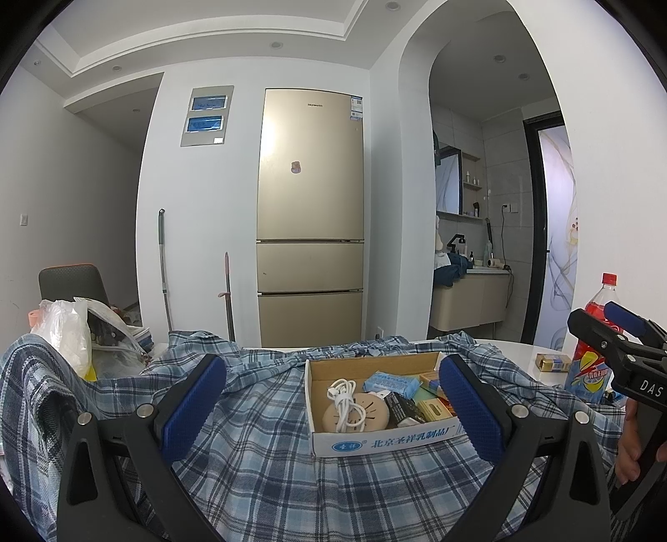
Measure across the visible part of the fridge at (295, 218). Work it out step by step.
Actual size ≈ 51.2 cm
Edges: (257, 218), (363, 218)
Size in pixels = 363 − 257 = 106 px
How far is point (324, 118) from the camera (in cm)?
111.6
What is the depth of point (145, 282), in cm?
144.4
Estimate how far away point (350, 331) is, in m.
1.320
